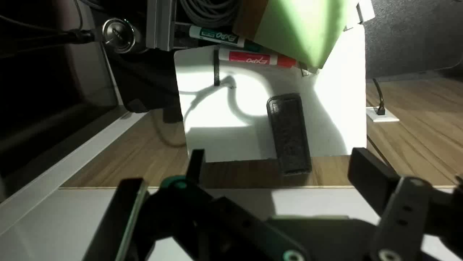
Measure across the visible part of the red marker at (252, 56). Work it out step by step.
Physical size ~ 12.3 cm
Edges: (219, 53), (295, 62)
Size in pixels = sqrt((295 - 219)**2 + (62 - 53)**2) = 77 px
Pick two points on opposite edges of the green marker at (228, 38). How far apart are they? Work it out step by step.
Physical size ~ 11.8 cm
Edges: (189, 30), (261, 46)
Size in pixels = sqrt((261 - 189)**2 + (46 - 30)**2) = 74 px
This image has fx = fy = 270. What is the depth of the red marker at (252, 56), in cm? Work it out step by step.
Distance = focal length * physical size / size in pixels = 270 * 12.3 / 77 = 43.1 cm
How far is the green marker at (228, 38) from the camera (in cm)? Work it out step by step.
Distance = focal length * physical size / size in pixels = 270 * 11.8 / 74 = 43.1 cm
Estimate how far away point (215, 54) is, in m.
0.44
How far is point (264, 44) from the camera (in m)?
0.39
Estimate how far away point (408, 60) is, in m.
0.44
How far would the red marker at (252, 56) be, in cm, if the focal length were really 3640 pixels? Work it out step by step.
Distance = focal length * physical size / size in pixels = 3640 * 12.3 / 77 = 581.5 cm
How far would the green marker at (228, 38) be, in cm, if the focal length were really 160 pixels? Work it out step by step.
Distance = focal length * physical size / size in pixels = 160 * 11.8 / 74 = 25.5 cm
